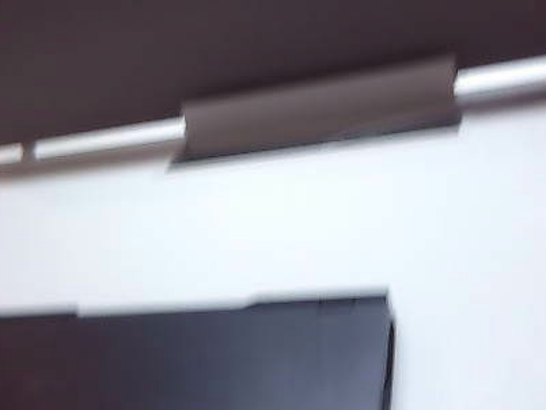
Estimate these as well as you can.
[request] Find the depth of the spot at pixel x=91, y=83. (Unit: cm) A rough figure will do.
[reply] 90
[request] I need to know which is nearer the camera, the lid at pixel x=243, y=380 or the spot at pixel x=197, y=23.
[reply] lid at pixel x=243, y=380
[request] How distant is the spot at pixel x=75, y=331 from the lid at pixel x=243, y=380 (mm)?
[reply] 161
